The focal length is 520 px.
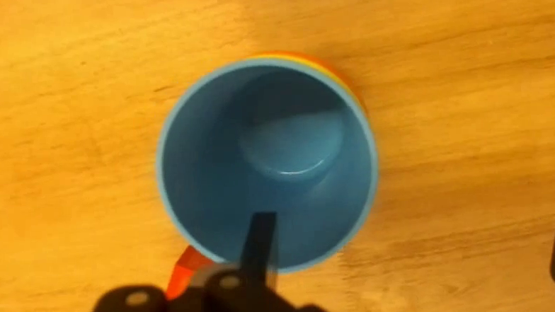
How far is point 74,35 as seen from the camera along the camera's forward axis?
0.31 meters

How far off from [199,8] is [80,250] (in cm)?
17.6

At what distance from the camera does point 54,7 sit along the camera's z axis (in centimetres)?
30.7

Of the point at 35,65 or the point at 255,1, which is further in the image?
the point at 35,65

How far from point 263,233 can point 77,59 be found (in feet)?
0.72

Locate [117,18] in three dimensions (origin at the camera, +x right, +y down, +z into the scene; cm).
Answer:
(-9.0, -7.8, 30.3)

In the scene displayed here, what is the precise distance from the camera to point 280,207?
0.27m

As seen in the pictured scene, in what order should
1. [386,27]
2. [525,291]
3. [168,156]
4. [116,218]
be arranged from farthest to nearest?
1. [116,218]
2. [525,291]
3. [386,27]
4. [168,156]

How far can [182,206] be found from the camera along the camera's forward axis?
0.694 feet

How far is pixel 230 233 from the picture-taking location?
22.5cm

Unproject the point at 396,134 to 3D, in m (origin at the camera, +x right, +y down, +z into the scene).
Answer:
(0.069, -0.012, 0.295)

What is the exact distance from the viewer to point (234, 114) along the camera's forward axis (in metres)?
0.28

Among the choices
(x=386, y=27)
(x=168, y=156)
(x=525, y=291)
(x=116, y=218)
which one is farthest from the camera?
(x=116, y=218)

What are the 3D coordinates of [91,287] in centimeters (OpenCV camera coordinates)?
(-12.4, 8.9, 35.6)

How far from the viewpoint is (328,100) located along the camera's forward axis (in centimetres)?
28.0

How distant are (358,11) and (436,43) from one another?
0.150ft

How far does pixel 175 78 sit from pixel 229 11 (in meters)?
0.05

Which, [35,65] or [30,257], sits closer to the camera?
[35,65]

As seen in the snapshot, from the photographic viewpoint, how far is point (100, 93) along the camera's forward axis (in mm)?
317

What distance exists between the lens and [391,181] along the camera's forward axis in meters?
0.30

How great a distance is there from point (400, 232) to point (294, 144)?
0.09 metres

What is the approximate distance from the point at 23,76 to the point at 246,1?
0.14 m

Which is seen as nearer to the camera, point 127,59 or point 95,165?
point 127,59
